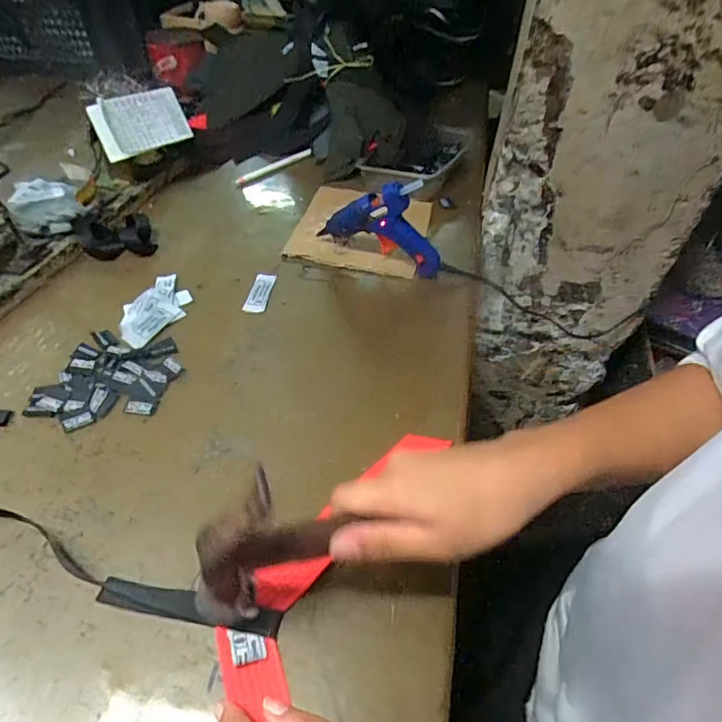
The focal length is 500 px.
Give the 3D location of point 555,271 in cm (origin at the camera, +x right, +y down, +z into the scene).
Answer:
(22.8, -10.5, 58.8)

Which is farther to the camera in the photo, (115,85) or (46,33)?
(46,33)

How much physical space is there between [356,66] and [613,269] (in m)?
0.48

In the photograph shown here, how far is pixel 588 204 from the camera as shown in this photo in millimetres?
522

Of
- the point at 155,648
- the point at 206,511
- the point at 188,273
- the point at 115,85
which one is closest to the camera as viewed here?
the point at 155,648

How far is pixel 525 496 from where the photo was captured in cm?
27.5

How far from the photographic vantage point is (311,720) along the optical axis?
26.5cm

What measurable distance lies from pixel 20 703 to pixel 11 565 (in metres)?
0.09

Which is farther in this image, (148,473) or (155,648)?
(148,473)

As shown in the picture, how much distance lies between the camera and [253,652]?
29.2cm

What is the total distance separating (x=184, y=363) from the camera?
0.46 meters

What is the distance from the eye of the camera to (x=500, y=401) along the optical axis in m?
0.76

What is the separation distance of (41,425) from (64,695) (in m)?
0.20

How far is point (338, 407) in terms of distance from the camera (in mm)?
435

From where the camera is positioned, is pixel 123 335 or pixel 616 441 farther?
pixel 123 335

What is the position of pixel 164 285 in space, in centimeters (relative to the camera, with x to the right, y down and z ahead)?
(-20.6, -8.0, 52.7)

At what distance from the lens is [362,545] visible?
26.4cm

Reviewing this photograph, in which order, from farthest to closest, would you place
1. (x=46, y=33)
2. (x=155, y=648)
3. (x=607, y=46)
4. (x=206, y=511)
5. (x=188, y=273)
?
(x=46, y=33) > (x=188, y=273) > (x=607, y=46) > (x=206, y=511) > (x=155, y=648)

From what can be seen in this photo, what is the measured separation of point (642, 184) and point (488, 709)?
1.626 ft

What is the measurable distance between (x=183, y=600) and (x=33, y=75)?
1085 millimetres

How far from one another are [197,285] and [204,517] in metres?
0.28

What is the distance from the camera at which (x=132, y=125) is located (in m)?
0.60

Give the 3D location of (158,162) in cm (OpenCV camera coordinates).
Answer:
(-26.5, -26.0, 65.8)
